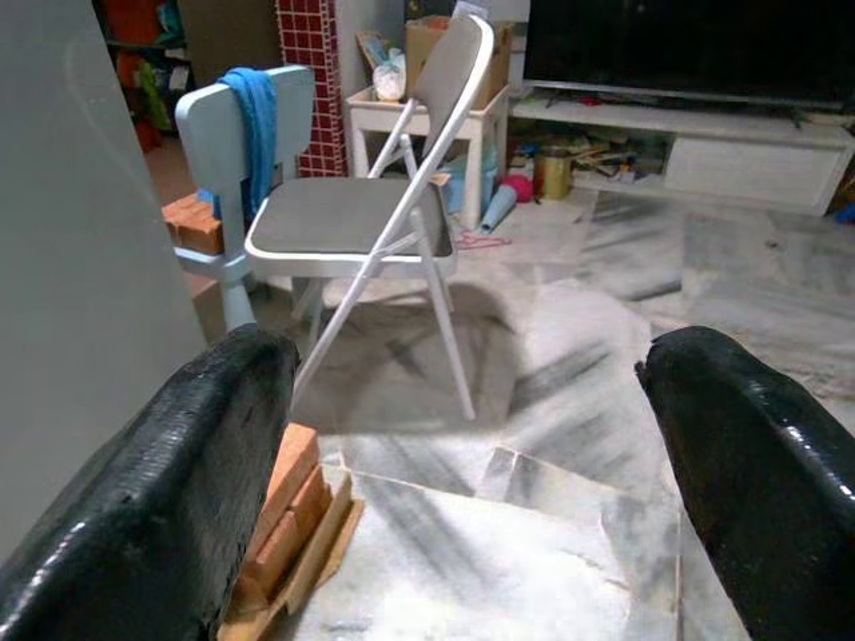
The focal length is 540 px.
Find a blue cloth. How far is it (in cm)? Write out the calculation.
Position in the image: (254, 87)
Edge pixels: (244, 68), (268, 194)
Size in pixels = sqrt((268 - 244)^2 + (194 - 68)^2) = 128 px
Physical size: about 24.0 cm
Distance = focal length * physical size / size in pixels = 540 * 24.0 / 128 = 101.2 cm
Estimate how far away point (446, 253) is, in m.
0.964
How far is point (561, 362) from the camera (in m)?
1.319
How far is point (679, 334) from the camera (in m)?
0.094
